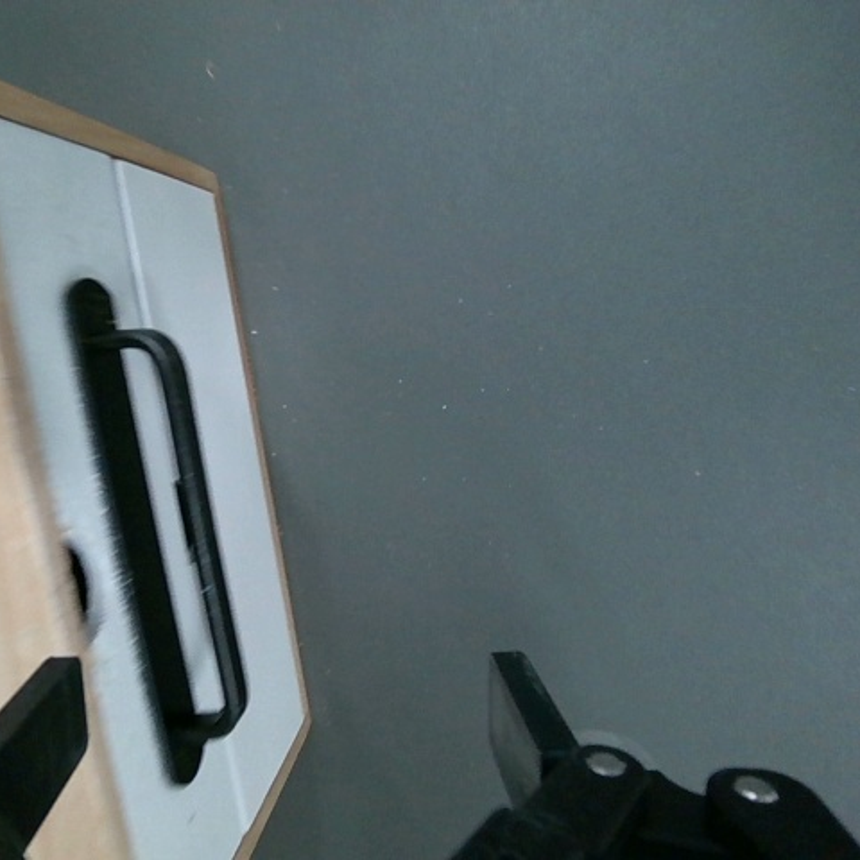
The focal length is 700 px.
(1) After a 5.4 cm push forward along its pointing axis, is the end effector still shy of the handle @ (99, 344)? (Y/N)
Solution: Y
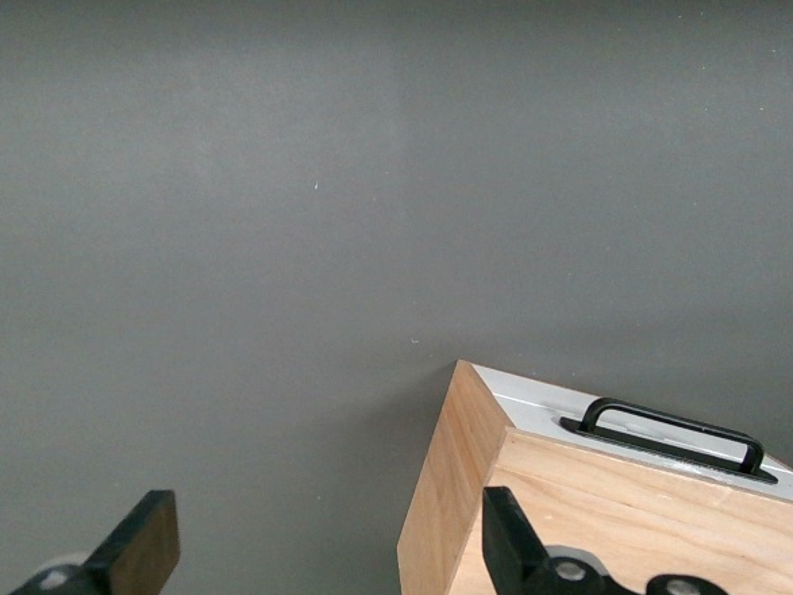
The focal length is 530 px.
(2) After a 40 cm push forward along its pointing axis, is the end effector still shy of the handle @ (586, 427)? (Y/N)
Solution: N
